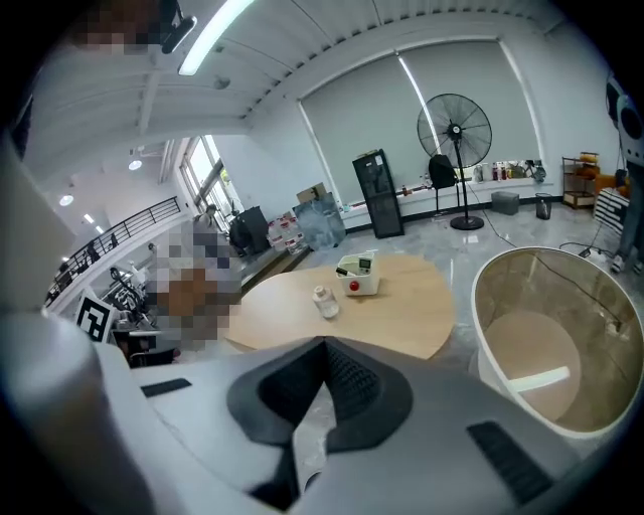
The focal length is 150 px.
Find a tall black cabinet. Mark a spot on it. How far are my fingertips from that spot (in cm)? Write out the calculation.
Where the fingertips would meet: at (315, 332), depth ≈ 10.7 cm
Tall black cabinet: at (377, 194), depth ≈ 172.9 cm
Forward = object depth − fingertip depth = 172.9 − 10.7 = 162.2 cm
Right of the fingertips ≈ 65.6 cm
Down from the fingertips ≈ -87.3 cm
Straight-line distance = √(forward² + right² + down²) = √(162.2² + 65.6² + (-87.3)²) = 195.5 cm
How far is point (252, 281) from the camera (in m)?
2.046
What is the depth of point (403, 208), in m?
2.155
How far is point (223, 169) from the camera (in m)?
3.649
